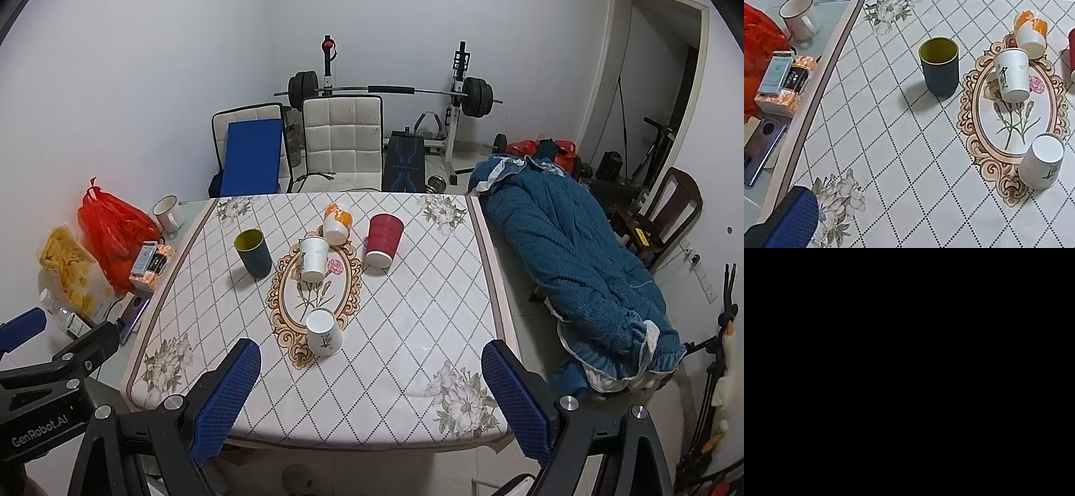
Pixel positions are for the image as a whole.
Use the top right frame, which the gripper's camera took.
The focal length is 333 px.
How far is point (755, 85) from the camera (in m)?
0.658
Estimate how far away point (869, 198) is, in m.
0.550
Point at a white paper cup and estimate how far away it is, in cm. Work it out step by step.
Pixel: (1011, 74)
Endpoints: (1011, 48), (1014, 104)
Apparent size = √((1014 - 1011)² + (104 - 48)²) = 56 px
Real size ≈ 10.9 cm
Distance = focal length × real size / apparent size = 333 × 10.9 / 56 = 64.8 cm
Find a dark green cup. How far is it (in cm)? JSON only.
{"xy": [940, 66], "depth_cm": 59.2}
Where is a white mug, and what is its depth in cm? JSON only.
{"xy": [799, 17], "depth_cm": 74.8}
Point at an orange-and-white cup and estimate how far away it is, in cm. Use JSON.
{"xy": [1030, 34], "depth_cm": 67.8}
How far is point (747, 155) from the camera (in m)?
0.604
